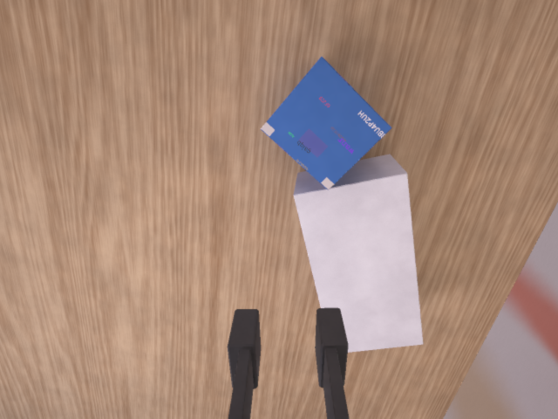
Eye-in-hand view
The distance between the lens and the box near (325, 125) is 10.6 inches.
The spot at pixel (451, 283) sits 16.8 inches from the camera.
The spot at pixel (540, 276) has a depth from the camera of 52.6 inches.
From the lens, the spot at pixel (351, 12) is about 12.4 inches away.
